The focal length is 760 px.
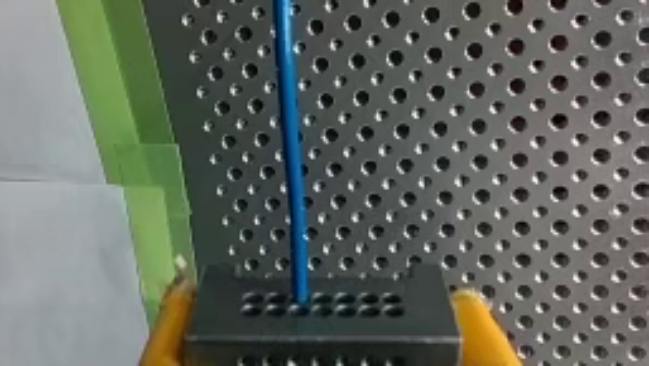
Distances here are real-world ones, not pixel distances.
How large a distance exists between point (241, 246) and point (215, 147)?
0.211 feet

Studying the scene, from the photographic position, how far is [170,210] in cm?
46.3

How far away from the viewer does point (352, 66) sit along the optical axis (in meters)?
0.41

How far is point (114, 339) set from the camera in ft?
1.69

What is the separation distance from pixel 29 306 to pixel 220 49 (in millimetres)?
245

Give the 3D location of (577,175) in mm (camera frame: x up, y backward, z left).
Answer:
(4, -406, -134)

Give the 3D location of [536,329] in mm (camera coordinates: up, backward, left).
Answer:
(-85, -443, -123)

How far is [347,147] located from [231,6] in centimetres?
9.8

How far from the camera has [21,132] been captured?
46.6cm

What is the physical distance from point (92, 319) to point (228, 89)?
201 millimetres

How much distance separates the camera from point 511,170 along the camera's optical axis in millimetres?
409

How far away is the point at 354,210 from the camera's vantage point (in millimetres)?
437

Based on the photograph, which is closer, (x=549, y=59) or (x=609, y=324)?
(x=549, y=59)

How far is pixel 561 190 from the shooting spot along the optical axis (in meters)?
0.41

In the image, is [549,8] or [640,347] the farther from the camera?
[640,347]

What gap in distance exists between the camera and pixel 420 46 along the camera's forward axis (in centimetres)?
39.3

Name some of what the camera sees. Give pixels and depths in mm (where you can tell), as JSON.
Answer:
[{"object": "table", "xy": [592, 135], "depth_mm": 393}, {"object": "black connector", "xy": [324, 321]}]

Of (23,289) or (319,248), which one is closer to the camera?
(319,248)
